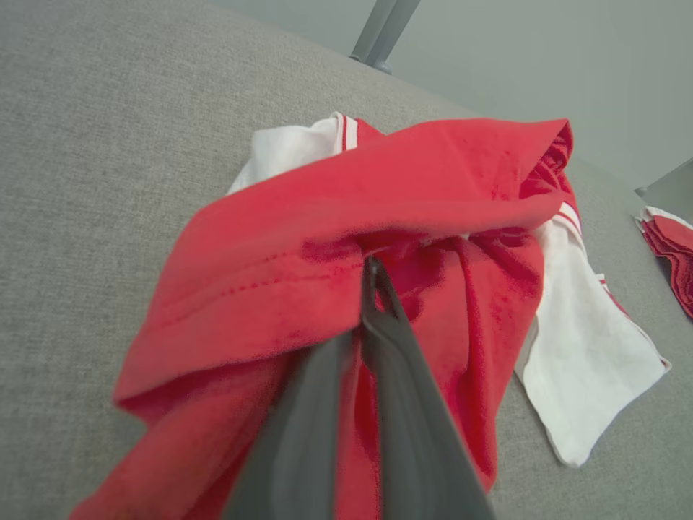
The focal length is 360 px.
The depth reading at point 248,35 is two hundred sixty-one millimetres.
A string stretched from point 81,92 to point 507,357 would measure two hundred thirty-six millimetres.
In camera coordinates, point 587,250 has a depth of three hundred nine millimetres.
